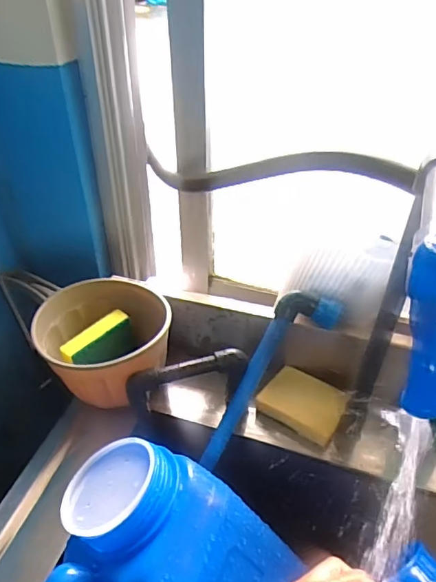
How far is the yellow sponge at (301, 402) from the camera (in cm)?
64.2
